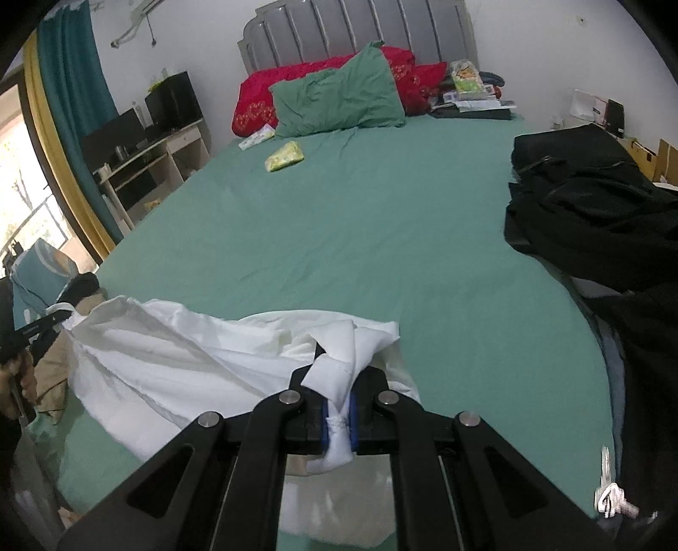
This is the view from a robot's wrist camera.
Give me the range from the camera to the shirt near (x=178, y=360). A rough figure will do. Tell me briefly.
214 millimeters from the camera.
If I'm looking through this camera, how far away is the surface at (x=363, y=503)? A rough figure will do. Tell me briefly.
Close to 136 millimeters.
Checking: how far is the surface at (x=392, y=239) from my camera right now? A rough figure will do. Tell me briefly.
Somewhere near 349 millimeters.
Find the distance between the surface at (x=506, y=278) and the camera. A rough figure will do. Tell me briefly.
I'd say 256 millimeters.
